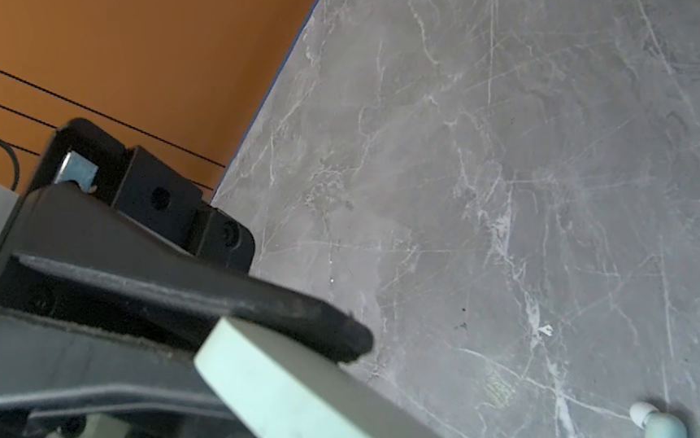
distance from camera to the spot at pixel [543, 58]: 41.6 centimetres.
the spot at pixel [571, 290] to the spot at pixel [147, 139] dist: 48.4 centimetres.
range the spot at pixel [610, 413] to the spot at pixel [543, 58]: 21.6 centimetres.
estimated depth of the spot at pixel [571, 290]: 36.4 centimetres.
farthest of the spot at pixel [103, 248] and the spot at pixel [439, 256]: The spot at pixel [439, 256].
front-most of the spot at pixel [610, 413], the spot at pixel [487, 326]: The spot at pixel [610, 413].
